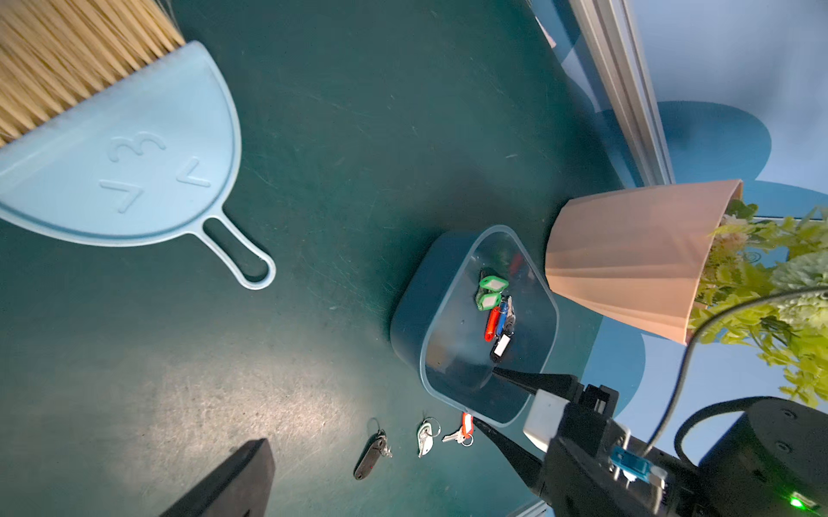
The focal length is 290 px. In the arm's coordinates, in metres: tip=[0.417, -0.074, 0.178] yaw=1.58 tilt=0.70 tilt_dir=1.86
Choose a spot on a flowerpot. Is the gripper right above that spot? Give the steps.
Flowerpot: pixel (627, 260)
Where the gripper would land: (272, 296)
Gap right in the picture ≈ 0.379 m
Gap up in the picture ≈ -0.011 m (as if seen from straight overhead; perspective puts the point's pixel above the landing spot)
Picture right, in the arm's axes = (cos(yaw), sin(yaw)) = (cos(1.58), sin(1.58)) = (-0.009, 1.000)
Picture up, in the arm's axes = (-sin(yaw), cos(yaw)) = (-1.000, -0.009)
Move = gap right * picture right + gap up * picture up = 0.379 * (-0.009, 1.000) + (-0.011) * (-1.000, -0.009) = (0.008, 0.379) m
Goal = tip + move = (0.417, -0.074) + (0.008, 0.379) = (0.425, 0.305) m
Length of the move = sqrt(0.008^2 + 0.379^2) = 0.379 m
Lined up (within 0.02 m)? 0.379 >= 0.02, so no
